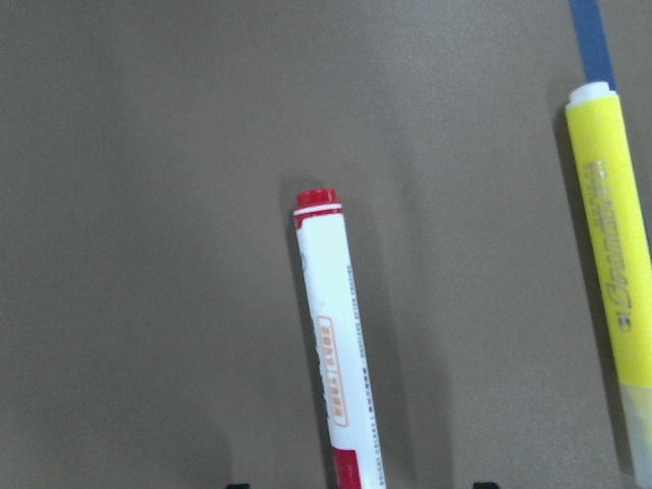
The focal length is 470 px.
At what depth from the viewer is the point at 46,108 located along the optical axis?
15.0 centimetres

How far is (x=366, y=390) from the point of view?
0.14 metres

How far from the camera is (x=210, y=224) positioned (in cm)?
15.1

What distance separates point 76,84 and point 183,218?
0.06m

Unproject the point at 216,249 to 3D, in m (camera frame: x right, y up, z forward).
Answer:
(-0.035, -0.001, 0.151)

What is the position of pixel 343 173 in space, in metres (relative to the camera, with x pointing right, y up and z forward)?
(0.006, 0.023, 0.152)

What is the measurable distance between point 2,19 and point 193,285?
0.10 meters

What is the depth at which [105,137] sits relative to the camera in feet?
0.49

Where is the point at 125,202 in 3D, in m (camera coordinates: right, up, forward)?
(-0.064, 0.014, 0.150)

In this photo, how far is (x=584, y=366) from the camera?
0.15 meters

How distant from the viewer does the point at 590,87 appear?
5.54 inches

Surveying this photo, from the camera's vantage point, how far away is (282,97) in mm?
151

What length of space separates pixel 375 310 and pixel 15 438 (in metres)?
0.12

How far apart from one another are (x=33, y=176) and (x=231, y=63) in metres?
0.07

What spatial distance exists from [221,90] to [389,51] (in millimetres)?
55

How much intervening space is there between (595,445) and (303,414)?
0.311 feet

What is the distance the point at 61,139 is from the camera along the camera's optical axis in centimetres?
15.0

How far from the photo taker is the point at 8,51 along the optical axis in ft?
0.49
